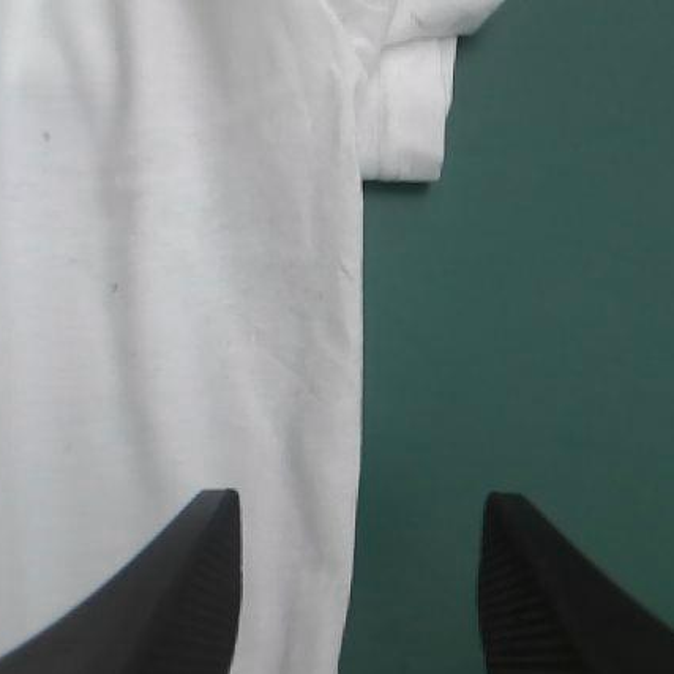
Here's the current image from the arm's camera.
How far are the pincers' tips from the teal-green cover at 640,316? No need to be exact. 17cm
